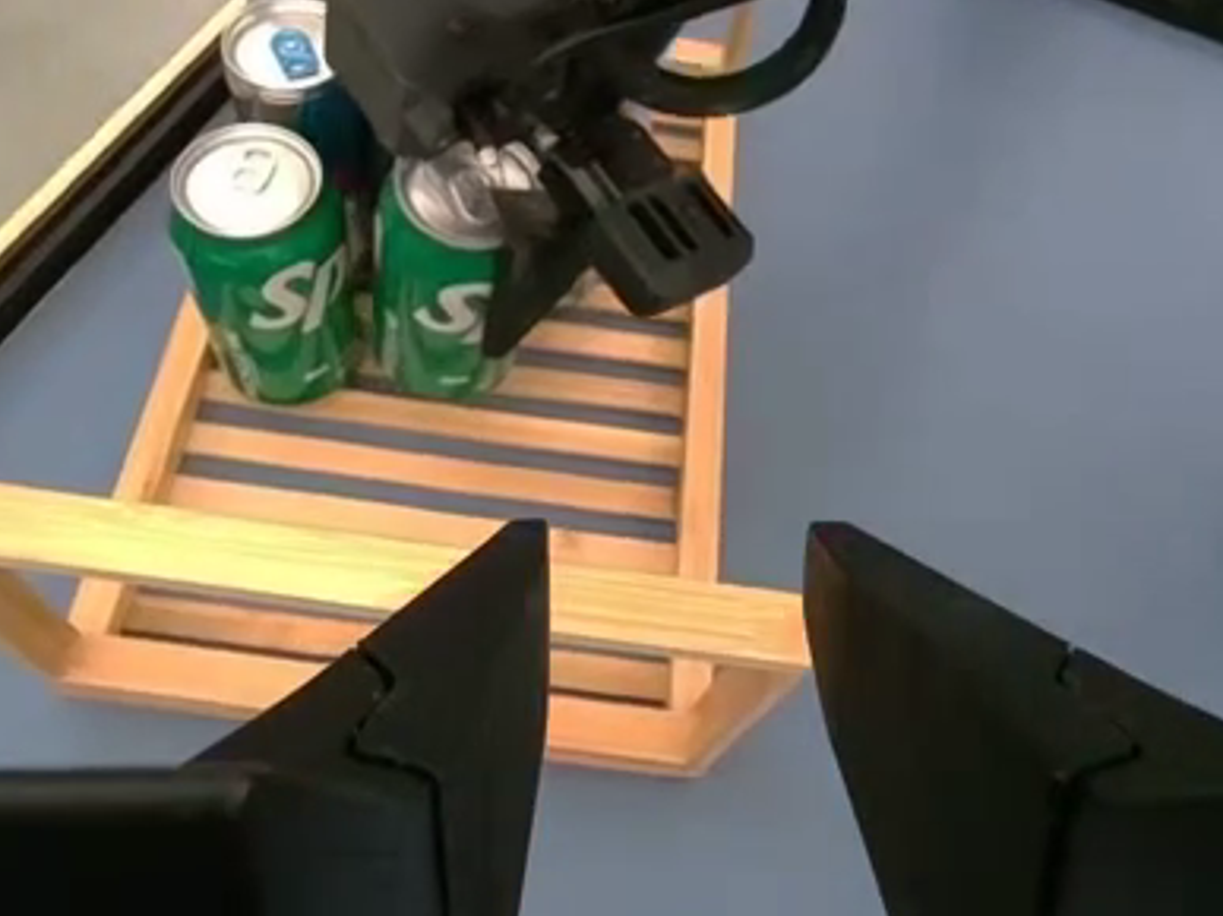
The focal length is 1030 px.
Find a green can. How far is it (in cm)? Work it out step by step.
Position in the image: (254, 219)
Endpoints: (194, 290), (343, 235)
Span in the image = √((343 - 194)² + (290 - 235)²) = 159 px
True span ≈ 6.0 cm
Depth = focal length × true span / span in the image = 1030 × 6.0 / 159 = 38.9 cm
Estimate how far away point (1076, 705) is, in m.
0.066
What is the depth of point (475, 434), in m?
0.472
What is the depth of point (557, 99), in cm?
28.5
